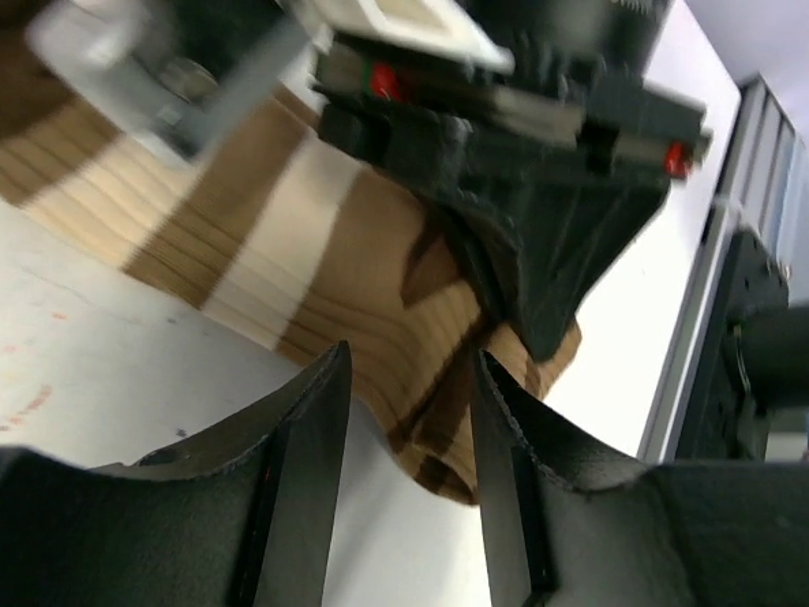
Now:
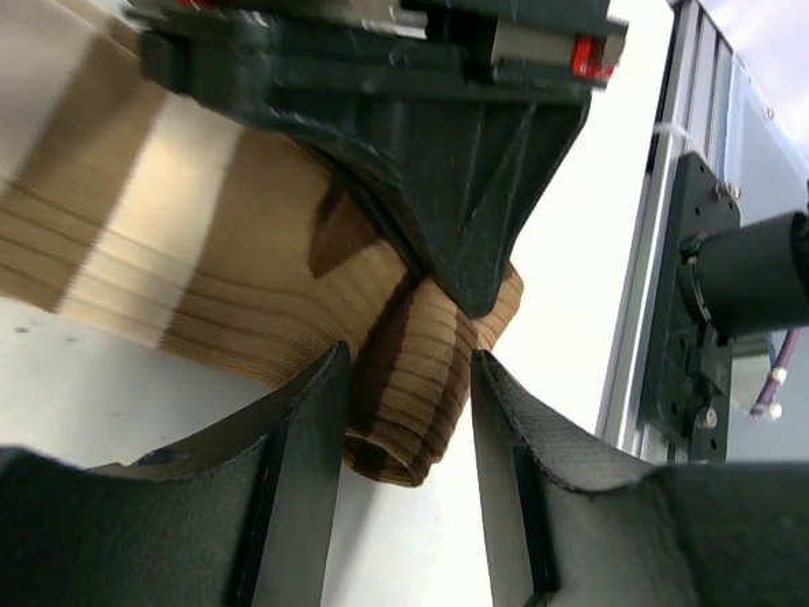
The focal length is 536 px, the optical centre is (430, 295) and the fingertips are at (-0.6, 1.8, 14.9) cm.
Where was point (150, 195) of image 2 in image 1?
[280, 221]
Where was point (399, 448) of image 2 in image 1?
[464, 466]
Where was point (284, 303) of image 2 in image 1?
[377, 326]
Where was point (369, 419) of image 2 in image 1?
[444, 441]
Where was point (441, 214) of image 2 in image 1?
[533, 272]
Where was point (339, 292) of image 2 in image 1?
[423, 322]
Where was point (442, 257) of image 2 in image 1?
[527, 307]
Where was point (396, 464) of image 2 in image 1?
[457, 483]
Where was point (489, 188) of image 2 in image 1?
[575, 254]
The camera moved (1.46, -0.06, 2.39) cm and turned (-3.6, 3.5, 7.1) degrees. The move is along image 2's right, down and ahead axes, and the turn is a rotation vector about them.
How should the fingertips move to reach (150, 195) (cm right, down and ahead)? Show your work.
Match in image 1: (280, 221)
Lens distortion: small
With the camera's turn undone = (280, 221) rotated by (3.6, -3.5, -7.1) degrees = (232, 206)
Shift in x = 232 - 150 = 82 px
Pixels from centre = 232 - 430 = -198 px
Depth = (focal length * move right - pixels from centre * move ahead) / shift = (536 * 1.46 - (-198) * 2.39) / 82 = (782.56 - (-473.22)) / 82 = 1255.78 / 82 = 15.3 cm
Right of the camera = (x - centre x) * depth / focal length = (150 - 430) * 15.3 / 536 = -8.0 cm
Down from the camera = (y - centre y) * depth / focal length = (195 - 295) * 15.3 / 536 = -2.9 cm
From the fingertips = (right, down, depth) - fingertips = (-8.0, -2.9, 15.3) - (-0.6, 1.8, 14.9) = (-7.4, -4.7, 0.4) cm
Is that point where the fingertips would close? no
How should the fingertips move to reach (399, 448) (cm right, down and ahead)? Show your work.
Match in image 1: (464, 466)
Lens distortion: small
With the camera's turn undone = (464, 466) rotated by (3.6, -3.5, -7.1) degrees = (449, 426)
Shift in x = 449 - 399 = 50 px
Pixels from centre = 449 - 430 = 19 px
Depth = (focal length * move right - pixels from centre * move ahead) / shift = (536 * 1.46 - 19 * 2.39) / 50 = (782.56 - 45.41) / 50 = 737.15 / 50 = 14.7 cm
Right of the camera = (x - centre x) * depth / focal length = (399 - 430) * 14.7 / 536 = -0.9 cm
Down from the camera = (y - centre y) * depth / focal length = (448 - 295) * 14.7 / 536 = 4.2 cm
From the fingertips = (right, down, depth) - fingertips = (-0.9, 4.2, 14.7) - (-0.6, 1.8, 14.9) = (-0.3, 2.4, -0.2) cm
Is that point where the fingertips would close? maybe
